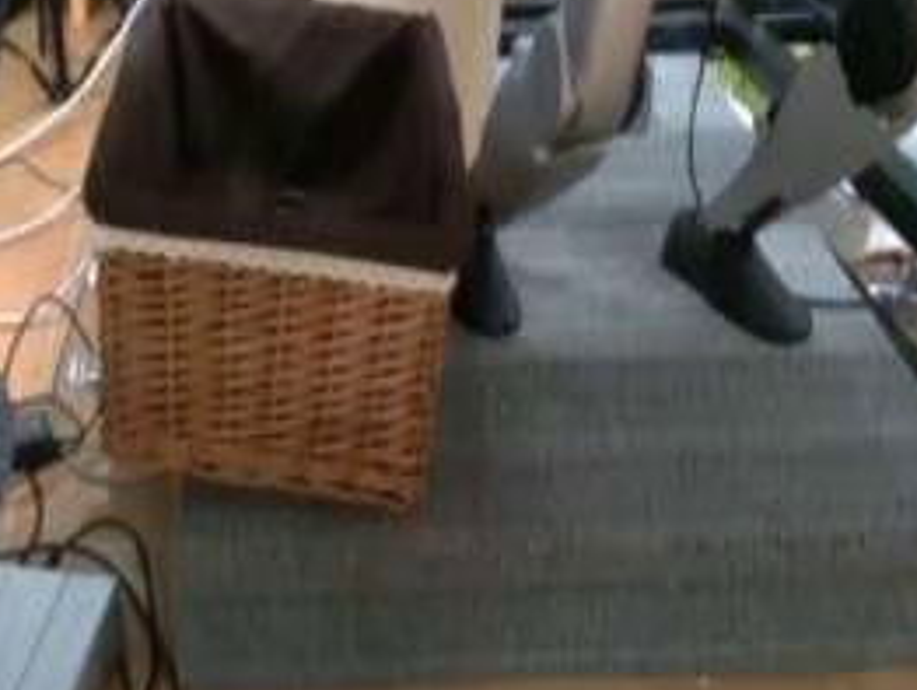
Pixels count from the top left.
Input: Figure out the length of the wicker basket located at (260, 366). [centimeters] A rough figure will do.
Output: 29 centimetres
